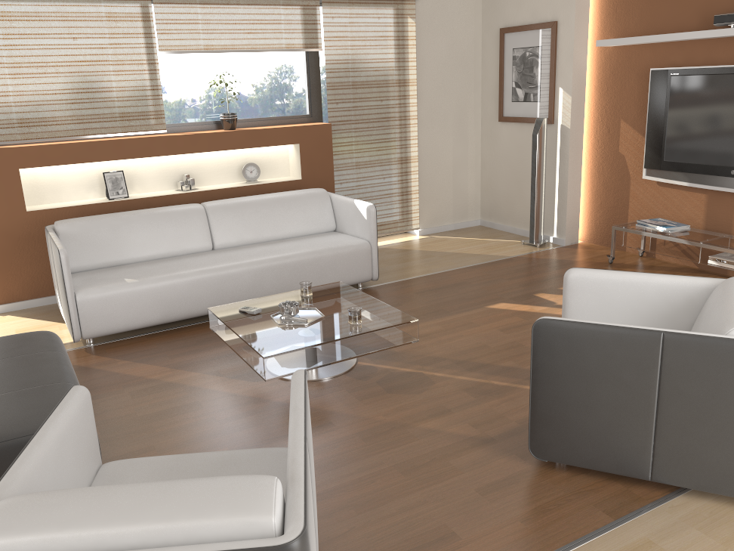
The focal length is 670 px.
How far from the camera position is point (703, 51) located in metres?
5.04

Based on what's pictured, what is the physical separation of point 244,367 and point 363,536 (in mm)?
1664

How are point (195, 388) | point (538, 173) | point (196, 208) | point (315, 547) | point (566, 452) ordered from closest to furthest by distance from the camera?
point (315, 547)
point (566, 452)
point (195, 388)
point (196, 208)
point (538, 173)

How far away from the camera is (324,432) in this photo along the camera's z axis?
3.11 m

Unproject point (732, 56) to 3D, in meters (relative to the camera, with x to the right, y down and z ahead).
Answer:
(2.64, -1.58, 4.85)

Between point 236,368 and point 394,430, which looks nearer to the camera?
point 394,430

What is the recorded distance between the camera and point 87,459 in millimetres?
2102

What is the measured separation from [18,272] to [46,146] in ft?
3.18

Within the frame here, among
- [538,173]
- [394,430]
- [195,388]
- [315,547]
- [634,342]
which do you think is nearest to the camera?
[315,547]

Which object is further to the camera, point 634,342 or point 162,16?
point 162,16

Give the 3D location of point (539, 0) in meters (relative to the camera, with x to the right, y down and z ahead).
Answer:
(1.55, -2.47, 6.01)

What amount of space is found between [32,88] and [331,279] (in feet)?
8.46

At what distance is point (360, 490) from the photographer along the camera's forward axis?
2662 millimetres

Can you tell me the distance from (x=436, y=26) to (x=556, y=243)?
2386 mm

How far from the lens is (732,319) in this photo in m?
2.41

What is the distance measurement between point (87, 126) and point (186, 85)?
949 mm

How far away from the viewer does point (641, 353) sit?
2440 millimetres

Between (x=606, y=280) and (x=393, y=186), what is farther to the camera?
(x=393, y=186)

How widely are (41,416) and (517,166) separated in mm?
5126

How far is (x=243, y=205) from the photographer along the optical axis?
5.20m

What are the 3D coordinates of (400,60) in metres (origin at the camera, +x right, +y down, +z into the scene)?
(0.32, -2.03, 6.32)

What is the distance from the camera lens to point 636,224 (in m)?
5.41

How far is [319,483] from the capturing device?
8.92 feet
